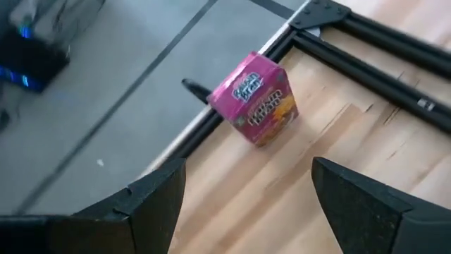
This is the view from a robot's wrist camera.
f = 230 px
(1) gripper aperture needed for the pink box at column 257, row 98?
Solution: Looks like 0.074 meters.
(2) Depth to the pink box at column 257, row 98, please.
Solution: The pink box at column 257, row 98 sits about 0.222 meters away.
